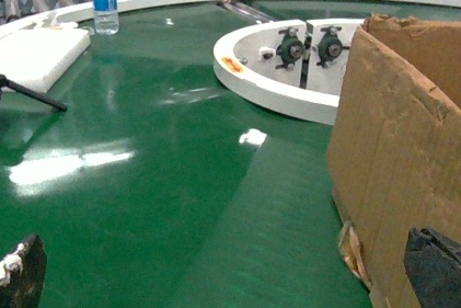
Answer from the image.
from the fingertips, is the box at <423, 161> under 0.5 m away
Answer in JSON.
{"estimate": true}
